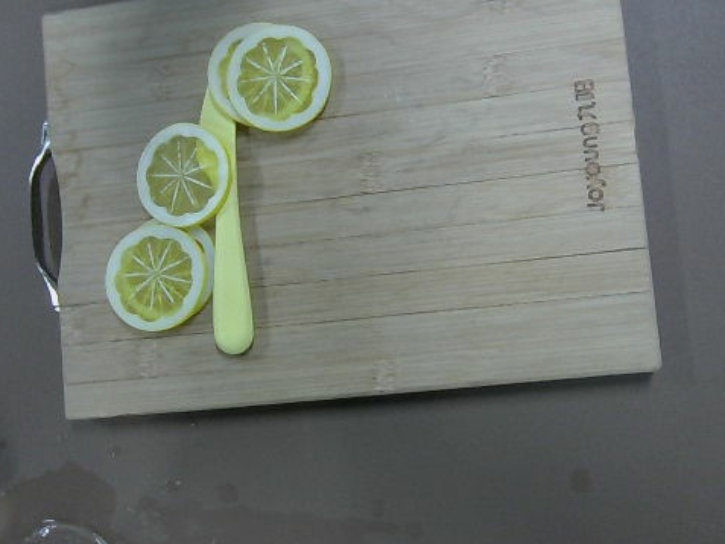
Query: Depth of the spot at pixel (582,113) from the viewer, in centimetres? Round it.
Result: 37 centimetres
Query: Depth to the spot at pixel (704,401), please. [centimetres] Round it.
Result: 36 centimetres
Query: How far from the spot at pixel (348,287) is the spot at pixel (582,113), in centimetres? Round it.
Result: 16 centimetres
